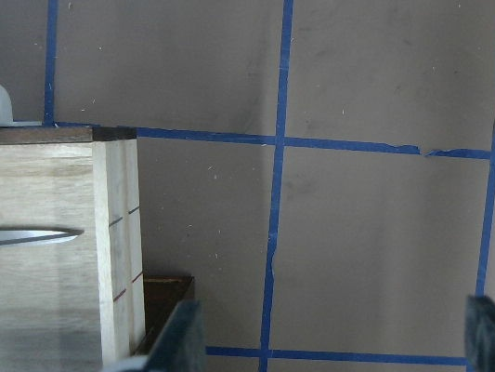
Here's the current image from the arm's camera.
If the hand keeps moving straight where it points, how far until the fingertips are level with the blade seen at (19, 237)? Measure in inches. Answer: 7.1 in
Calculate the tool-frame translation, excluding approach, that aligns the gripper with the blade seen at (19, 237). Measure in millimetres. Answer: Left by 237 mm, then down by 31 mm
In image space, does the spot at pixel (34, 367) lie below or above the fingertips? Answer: Below
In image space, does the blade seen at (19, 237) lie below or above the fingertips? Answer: Above
